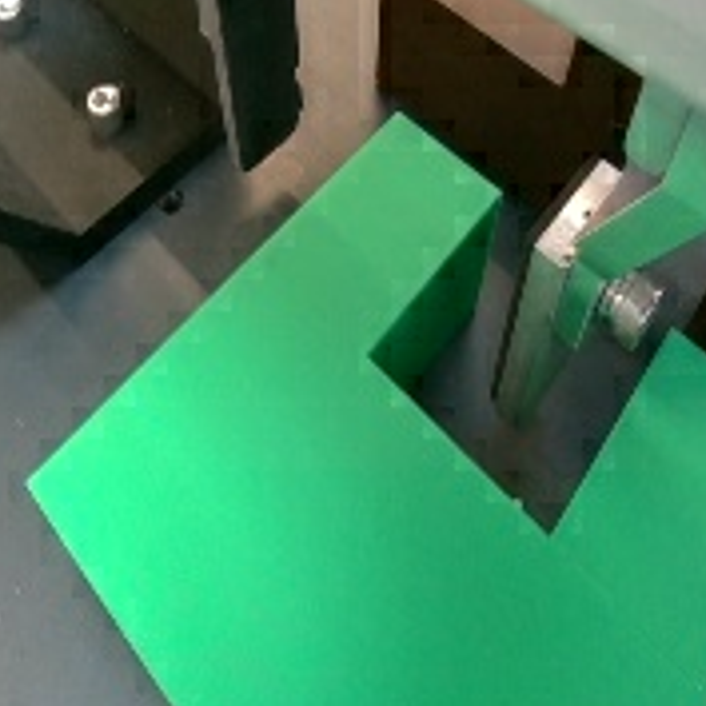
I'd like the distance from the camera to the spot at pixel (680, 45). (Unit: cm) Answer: approximately 6.3 centimetres
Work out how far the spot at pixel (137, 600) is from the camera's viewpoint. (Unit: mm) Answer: approximately 96 millimetres
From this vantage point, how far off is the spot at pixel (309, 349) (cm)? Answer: approximately 11.8 centimetres
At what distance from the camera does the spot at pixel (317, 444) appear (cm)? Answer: approximately 10.9 centimetres
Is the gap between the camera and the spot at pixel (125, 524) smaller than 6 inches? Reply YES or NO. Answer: YES
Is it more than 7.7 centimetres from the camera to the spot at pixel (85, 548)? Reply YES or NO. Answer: YES
